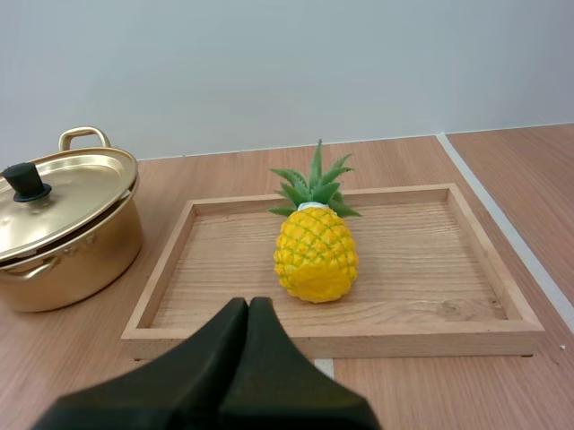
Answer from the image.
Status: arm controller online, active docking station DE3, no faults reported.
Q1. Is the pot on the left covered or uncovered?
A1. Covered, with the lid slightly askew.

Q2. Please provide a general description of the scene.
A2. A yellow pineapple with green leaves sits in a shallow wooden tray on a wood-grain surface. To the left is a gold-coloured pot with a lid, and a plain pale wall stands behind. Dark gripper fingers are visible at the bottom of the view.

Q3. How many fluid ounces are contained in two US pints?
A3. Two US pints contain 32 US fluid ounces.

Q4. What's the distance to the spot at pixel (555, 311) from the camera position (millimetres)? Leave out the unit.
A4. 233

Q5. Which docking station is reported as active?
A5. The active docking station is DE3.

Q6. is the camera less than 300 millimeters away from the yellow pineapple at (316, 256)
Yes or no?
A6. Yes.

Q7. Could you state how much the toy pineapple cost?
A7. The photo cannot show that.

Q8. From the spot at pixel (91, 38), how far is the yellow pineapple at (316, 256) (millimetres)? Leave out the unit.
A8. 377

